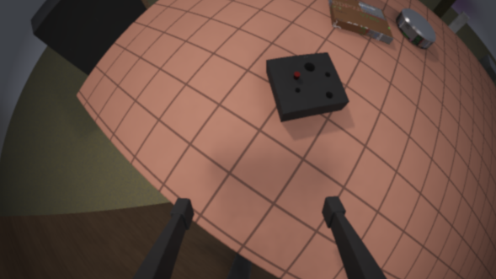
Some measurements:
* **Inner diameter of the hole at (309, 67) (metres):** 0.013
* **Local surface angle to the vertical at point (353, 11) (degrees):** 90
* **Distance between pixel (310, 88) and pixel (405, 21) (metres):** 0.262
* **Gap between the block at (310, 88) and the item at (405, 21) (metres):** 0.206
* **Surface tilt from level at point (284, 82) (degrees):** 0
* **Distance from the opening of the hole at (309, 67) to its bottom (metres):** 0.015
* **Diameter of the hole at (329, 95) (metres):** 0.008
